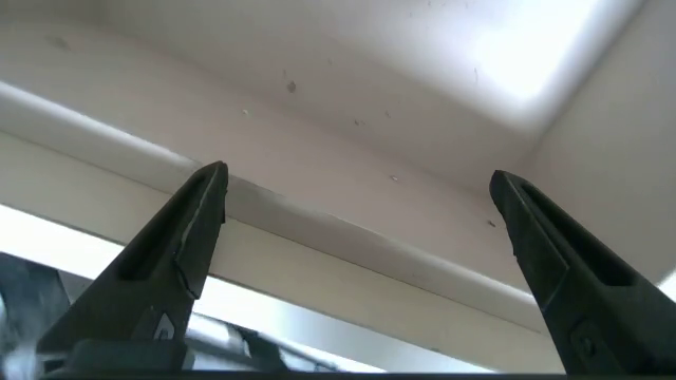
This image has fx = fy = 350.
(1) does the camera sit more than 0.35 m from the point at [341, 251]
Answer in JSON.
Solution: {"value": false}
(2) Could you estimate how far the point at [409, 60] is from the camera in meters? Answer in JSON.
Solution: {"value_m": 0.245}
(3) How far back from the lens is the point at [579, 119] in meters? Answer in JSON.
Solution: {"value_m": 0.239}
(4) The point at [444, 117] is less than 0.42 m from camera, true? Answer in JSON.
Solution: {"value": true}
(5) I'd like the distance from the camera to the point at [402, 45]. (Unit: meters) Answer in JSON.
Solution: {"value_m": 0.241}
(6) please estimate depth for the point at [531, 117]
(Unit: meters) Answer in JSON.
Solution: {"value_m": 0.269}
